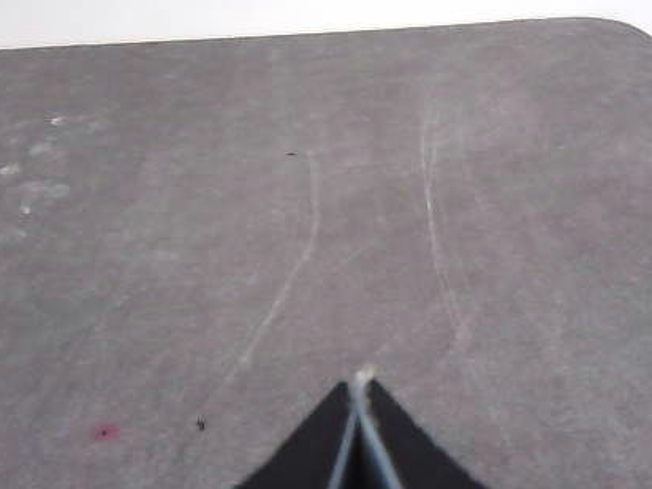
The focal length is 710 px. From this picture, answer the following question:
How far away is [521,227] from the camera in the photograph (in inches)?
16.04

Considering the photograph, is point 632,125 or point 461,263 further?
point 632,125

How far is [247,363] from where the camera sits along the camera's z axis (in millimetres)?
317

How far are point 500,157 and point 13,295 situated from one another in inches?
12.25

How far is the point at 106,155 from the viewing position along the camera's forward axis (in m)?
0.502

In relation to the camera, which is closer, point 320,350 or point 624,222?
point 320,350

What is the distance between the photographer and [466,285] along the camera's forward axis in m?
0.361

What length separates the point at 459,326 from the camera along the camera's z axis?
1.091 ft

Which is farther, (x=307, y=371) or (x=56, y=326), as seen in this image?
(x=56, y=326)

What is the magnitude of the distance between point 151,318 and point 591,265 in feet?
0.745

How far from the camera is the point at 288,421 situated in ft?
0.939

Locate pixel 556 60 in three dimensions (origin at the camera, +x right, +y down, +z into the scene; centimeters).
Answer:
(21.3, -17.0, 65.7)

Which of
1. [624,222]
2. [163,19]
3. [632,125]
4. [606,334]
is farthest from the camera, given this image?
[163,19]

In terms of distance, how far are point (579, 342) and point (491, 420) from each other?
0.221 ft

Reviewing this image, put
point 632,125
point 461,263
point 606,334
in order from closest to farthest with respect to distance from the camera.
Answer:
point 606,334 < point 461,263 < point 632,125

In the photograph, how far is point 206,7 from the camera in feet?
2.347

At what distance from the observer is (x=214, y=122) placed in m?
0.548

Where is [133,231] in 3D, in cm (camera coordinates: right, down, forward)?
(-11.0, -0.7, 41.4)

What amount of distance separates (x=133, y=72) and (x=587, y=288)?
1.506 feet

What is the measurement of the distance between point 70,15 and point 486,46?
403 millimetres

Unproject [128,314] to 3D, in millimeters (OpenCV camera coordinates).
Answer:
(-95, 34, 349)

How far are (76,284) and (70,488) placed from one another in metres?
0.133

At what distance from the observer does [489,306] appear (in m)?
0.346
